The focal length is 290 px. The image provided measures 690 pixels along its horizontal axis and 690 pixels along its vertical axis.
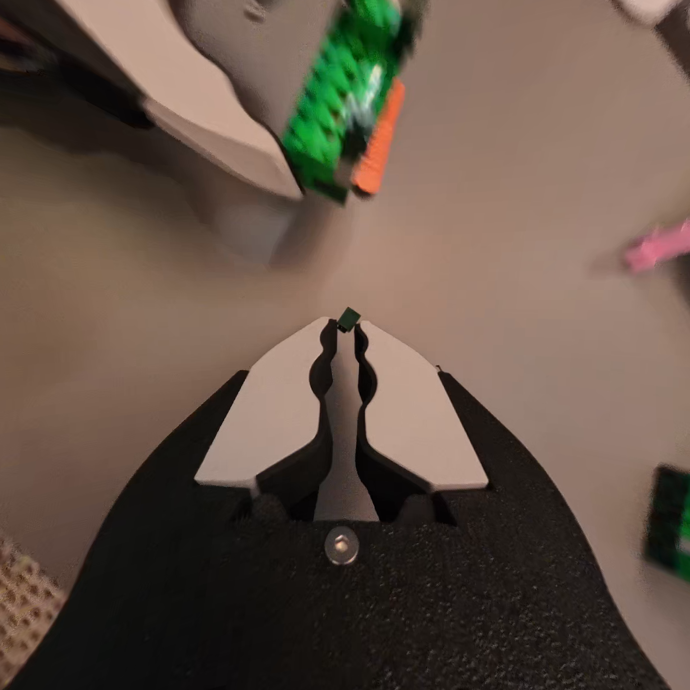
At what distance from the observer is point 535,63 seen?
0.22 m

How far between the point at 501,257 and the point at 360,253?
0.10 meters

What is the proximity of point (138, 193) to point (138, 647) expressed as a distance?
7.27 inches

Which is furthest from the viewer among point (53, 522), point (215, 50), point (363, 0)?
point (215, 50)

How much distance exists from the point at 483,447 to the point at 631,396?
230 millimetres

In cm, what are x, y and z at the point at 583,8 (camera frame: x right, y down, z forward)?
(19.3, -27.2, 23.5)

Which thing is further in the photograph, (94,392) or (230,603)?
(94,392)

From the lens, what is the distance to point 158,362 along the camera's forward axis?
0.15 m

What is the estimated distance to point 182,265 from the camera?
15.5 centimetres

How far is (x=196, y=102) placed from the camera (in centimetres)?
9.4

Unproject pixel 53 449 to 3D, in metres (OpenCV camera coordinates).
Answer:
(-0.137, 0.049, 0.136)

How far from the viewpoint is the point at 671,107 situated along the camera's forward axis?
9.79 inches

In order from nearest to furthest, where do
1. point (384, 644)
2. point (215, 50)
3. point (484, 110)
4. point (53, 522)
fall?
point (384, 644), point (53, 522), point (215, 50), point (484, 110)

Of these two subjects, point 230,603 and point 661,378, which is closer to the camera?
point 230,603

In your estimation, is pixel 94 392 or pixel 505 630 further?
pixel 94 392

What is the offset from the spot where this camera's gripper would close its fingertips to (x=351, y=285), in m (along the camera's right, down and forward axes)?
(0.004, -0.026, 0.032)

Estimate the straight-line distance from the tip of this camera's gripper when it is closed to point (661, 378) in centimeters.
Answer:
25.8

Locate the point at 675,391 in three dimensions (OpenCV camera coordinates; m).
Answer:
(0.256, 0.036, 0.225)

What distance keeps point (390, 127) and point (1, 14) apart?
0.17 m

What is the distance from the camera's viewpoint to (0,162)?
5.53 inches

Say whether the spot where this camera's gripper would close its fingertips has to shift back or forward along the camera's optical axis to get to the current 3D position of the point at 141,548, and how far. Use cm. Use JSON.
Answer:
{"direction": "back", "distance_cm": 9.1}

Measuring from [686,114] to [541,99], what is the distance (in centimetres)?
15.4

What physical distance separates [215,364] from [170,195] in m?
0.09

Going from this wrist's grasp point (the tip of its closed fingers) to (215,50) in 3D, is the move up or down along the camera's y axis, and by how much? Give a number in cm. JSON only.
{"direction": "up", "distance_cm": 16.1}

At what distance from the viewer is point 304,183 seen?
127 millimetres

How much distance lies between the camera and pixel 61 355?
140 mm

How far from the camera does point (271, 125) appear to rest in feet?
0.56
